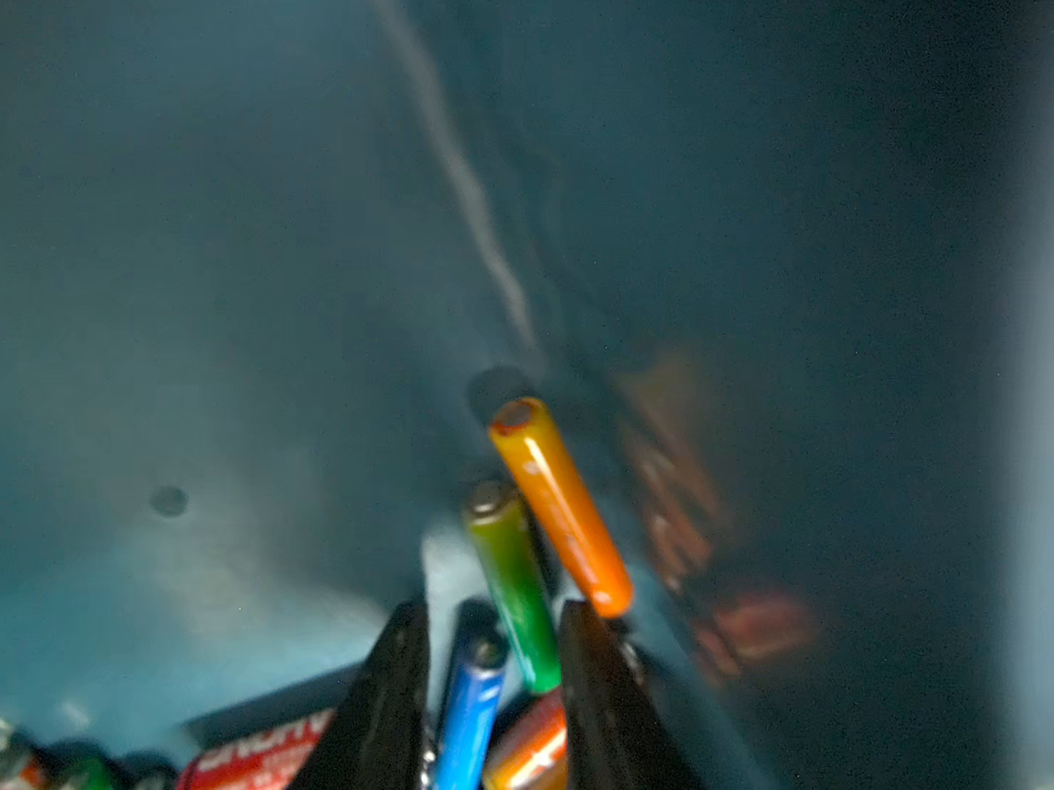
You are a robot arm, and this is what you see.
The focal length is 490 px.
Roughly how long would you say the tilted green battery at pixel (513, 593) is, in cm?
about 4.1 cm
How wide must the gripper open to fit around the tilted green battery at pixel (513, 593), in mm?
about 10 mm
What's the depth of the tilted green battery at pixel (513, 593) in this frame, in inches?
about 3.4 in
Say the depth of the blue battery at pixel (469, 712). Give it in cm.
about 9.6 cm
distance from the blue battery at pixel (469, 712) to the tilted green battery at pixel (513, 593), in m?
about 0.029 m
